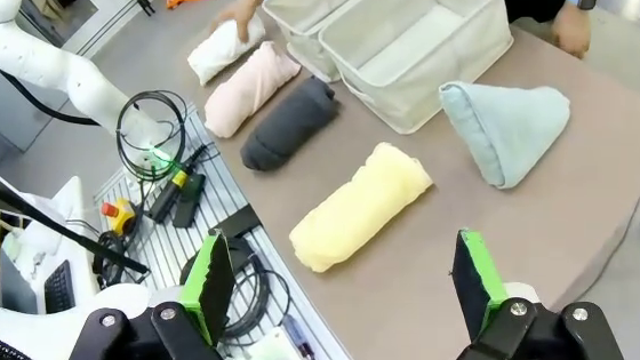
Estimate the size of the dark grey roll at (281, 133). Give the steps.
Physical size: about 21.5 cm
Edge pixels: (246, 167), (331, 88)
Size in pixels = sqrt((331 - 246)^2 + (167 - 88)^2) = 116 px
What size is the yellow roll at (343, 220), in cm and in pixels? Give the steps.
Physical size: about 22.2 cm
Edge pixels: (300, 260), (412, 157)
Size in pixels = sqrt((412 - 300)^2 + (260 - 157)^2) = 152 px
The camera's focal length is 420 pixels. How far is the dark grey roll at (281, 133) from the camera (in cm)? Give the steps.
Distance = focal length * physical size / size in pixels = 420 * 21.5 / 116 = 77.8 cm
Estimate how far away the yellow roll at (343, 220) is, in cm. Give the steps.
Distance = focal length * physical size / size in pixels = 420 * 22.2 / 152 = 61.3 cm
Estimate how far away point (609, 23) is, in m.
1.664
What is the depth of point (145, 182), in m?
1.089
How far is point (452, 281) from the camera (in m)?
0.530
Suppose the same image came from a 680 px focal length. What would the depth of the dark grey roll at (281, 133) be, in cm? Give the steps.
Distance = focal length * physical size / size in pixels = 680 * 21.5 / 116 = 126.0 cm
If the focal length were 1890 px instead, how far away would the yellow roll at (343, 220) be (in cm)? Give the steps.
Distance = focal length * physical size / size in pixels = 1890 * 22.2 / 152 = 276.0 cm
